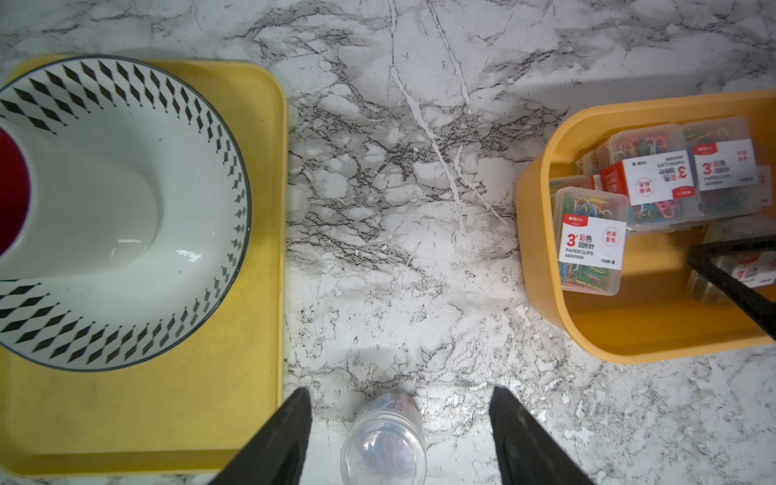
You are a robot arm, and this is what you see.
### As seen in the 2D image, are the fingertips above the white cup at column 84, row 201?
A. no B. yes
A

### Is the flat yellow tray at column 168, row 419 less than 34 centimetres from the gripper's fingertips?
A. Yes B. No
A

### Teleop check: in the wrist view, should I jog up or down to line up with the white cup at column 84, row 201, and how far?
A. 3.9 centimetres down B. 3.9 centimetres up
B

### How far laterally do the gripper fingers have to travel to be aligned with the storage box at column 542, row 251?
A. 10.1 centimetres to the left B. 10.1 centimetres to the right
B

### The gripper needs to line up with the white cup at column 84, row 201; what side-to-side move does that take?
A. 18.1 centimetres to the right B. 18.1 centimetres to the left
B

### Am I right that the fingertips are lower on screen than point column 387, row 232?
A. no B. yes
B

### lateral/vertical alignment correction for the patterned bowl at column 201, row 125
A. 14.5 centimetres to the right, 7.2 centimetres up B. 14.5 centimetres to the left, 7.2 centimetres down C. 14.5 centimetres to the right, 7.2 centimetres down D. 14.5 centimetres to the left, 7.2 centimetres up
D

